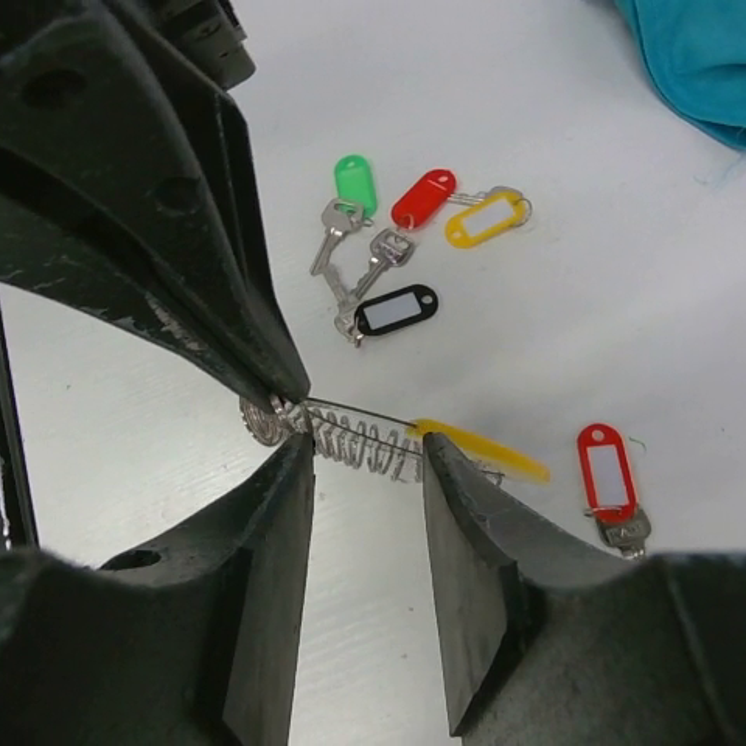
To come at the yellow-tagged key located at [505, 209] from its side facing away from the gripper, should you approach it from its right or left, in the camera's view?
A. left B. right
-> B
The arm sets a ruler down so it separates the yellow-tagged key located at [505, 209] from the green-tagged key located at [353, 174]. Which side of the ruler is the yellow-tagged key located at [505, 209] on in the image, right or left?
A. right B. left
-> A
